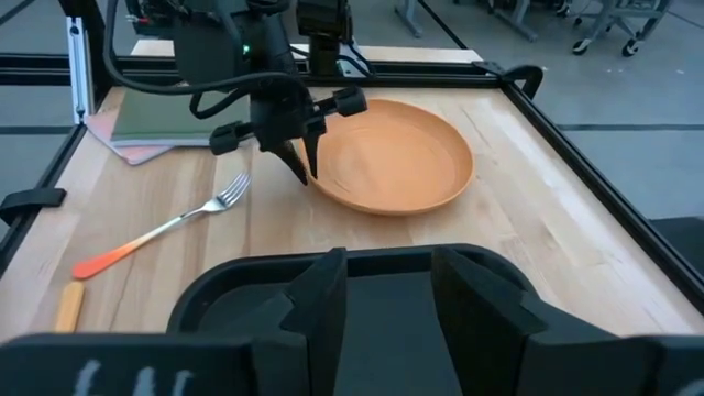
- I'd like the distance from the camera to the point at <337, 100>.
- ~0.379 m
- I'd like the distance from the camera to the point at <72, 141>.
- ~0.478 m
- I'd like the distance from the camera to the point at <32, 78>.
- ~0.562 m
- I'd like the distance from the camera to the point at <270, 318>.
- ~0.062 m
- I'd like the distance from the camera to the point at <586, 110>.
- ~2.369 m
